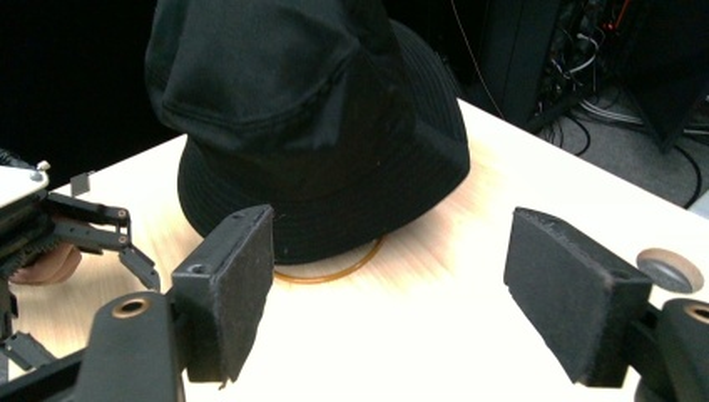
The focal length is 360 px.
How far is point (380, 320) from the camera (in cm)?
31.4
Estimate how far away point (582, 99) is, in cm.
154.7
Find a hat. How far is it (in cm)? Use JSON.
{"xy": [310, 118], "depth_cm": 21.8}
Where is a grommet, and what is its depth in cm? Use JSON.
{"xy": [666, 270], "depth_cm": 31.6}
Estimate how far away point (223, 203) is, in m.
0.309
